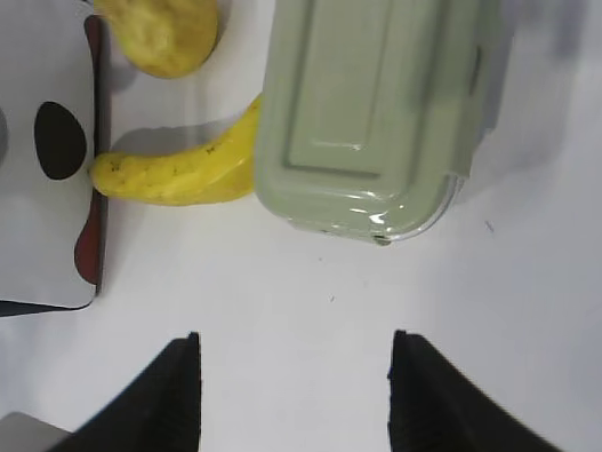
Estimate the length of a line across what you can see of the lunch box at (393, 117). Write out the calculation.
True span ≈ 11.2 cm
Edge pixels: (262, 104), (493, 127)
Apparent span = √((493 − 262)² + (127 − 104)²) = 232 px
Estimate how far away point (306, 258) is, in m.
0.33
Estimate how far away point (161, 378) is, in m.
0.10
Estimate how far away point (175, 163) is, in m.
0.34
